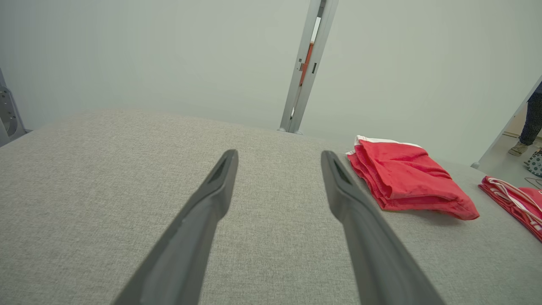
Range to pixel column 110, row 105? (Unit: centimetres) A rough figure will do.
Approx. 73 centimetres
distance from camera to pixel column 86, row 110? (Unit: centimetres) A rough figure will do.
Approx. 41 centimetres
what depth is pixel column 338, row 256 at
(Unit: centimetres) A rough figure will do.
Approx. 22 centimetres
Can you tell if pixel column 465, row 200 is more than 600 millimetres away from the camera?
No
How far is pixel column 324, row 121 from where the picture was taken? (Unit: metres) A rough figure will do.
Approx. 0.81 metres
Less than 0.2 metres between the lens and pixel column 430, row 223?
No
